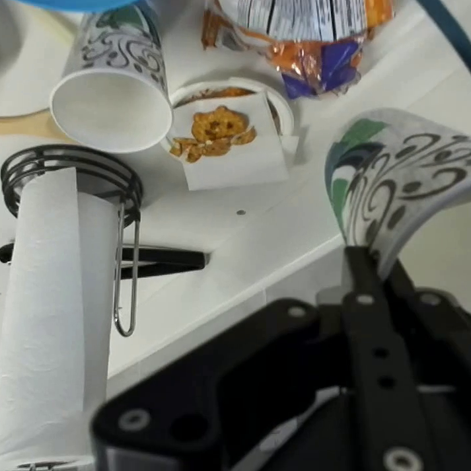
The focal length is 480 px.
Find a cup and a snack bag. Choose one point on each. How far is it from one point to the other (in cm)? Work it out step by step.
Cup: at (110, 106), depth ≈ 38.6 cm
Snack bag: at (307, 30), depth ≈ 36.8 cm
Offset in the image plane ≈ 16.5 cm
Depth offset = 38.6 − 36.8 = 1.8 cm
Straight-line distance = √(offset in the image plane² + depth offset²) = √(16.5² + 1.8²) = 16.6 cm
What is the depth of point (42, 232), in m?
0.52
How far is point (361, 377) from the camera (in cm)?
8.9
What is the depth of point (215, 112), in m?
0.51
